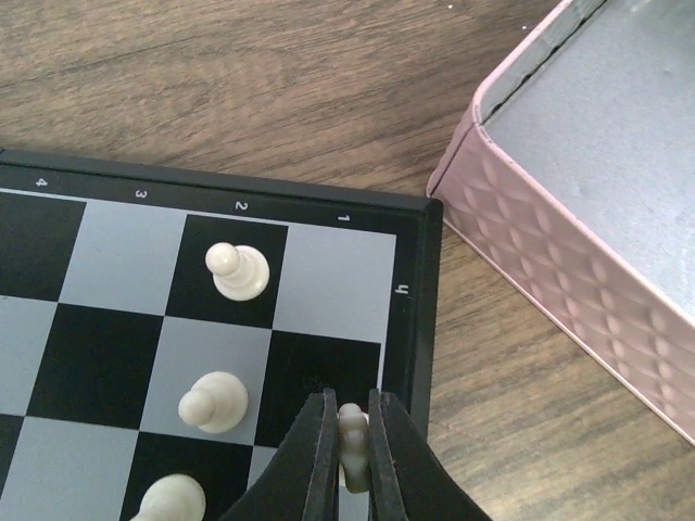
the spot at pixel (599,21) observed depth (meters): 0.166
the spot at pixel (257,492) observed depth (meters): 0.055
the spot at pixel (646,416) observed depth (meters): 0.134
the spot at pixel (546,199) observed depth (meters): 0.097
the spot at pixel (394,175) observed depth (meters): 0.152
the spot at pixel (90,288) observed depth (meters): 0.124
